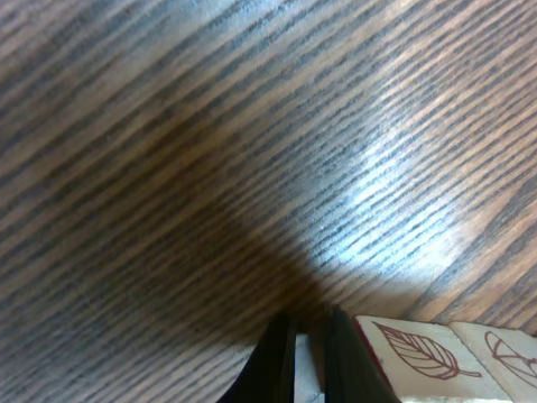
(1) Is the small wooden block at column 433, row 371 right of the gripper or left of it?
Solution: right
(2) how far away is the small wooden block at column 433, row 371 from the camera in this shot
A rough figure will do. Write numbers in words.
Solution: three inches
